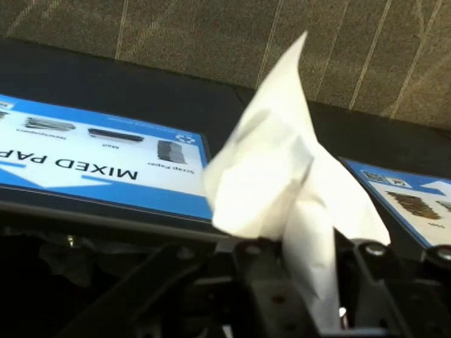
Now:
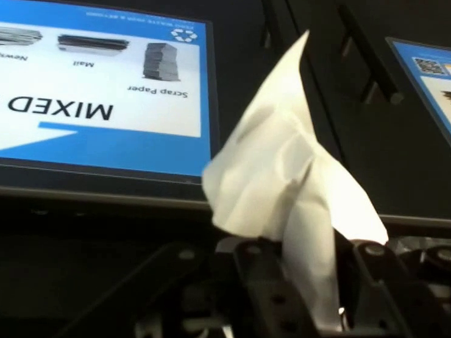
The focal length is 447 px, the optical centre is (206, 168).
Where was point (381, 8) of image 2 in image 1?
[331, 141]
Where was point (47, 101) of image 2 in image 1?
[85, 164]
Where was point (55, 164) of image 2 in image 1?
[98, 200]
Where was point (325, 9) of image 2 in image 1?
hidden
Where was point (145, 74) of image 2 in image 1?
[160, 157]
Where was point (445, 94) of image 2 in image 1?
[388, 193]
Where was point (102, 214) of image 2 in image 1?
[132, 243]
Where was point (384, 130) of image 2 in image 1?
hidden
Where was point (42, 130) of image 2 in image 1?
[85, 179]
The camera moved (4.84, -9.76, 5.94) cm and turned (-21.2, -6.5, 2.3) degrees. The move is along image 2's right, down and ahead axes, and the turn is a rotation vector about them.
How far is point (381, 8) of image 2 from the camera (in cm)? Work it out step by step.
In image 1: (331, 141)
Lens distortion: small
Without the rotation = (331, 141) rotated by (21.2, 6.5, -2.3) degrees = (400, -50)
Parallax in y = -50 - 8 = -58 px
Pixels from centre = -50 - 168 = -218 px
Depth = (focal length · move down - pixels from centre · move ahead) / parallax = (447 · (-9.76) - (-218) · 5.94) / (-58) = (-4362.72 - (-1294.92)) / (-58) = -3067.8 / (-58) = 52.9 cm
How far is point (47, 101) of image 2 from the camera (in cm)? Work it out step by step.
In image 1: (85, 164)
Lens distortion: small
Without the rotation = (85, 164) rotated by (21.2, 6.5, -2.3) degrees = (128, -4)
Parallax in y = -4 - 101 = -105 px
Pixels from centre = -4 - 168 = -172 px
Depth = (focal length · move down - pixels from centre · move ahead) / parallax = (447 · (-9.76) - (-172) · 5.94) / (-105) = (-4362.72 - (-1021.68)) / (-105) = -3341.04 / (-105) = 31.8 cm
